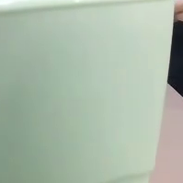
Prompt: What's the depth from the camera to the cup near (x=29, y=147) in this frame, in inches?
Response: 2.5in

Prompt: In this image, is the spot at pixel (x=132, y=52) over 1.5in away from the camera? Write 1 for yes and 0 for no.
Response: 1

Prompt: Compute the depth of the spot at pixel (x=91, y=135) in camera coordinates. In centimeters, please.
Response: 6.8cm

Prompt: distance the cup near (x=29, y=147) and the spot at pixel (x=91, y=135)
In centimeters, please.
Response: 1.3cm

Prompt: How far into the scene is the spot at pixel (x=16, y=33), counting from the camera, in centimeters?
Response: 5.5cm

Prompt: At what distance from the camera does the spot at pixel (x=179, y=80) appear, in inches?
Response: 97.0in

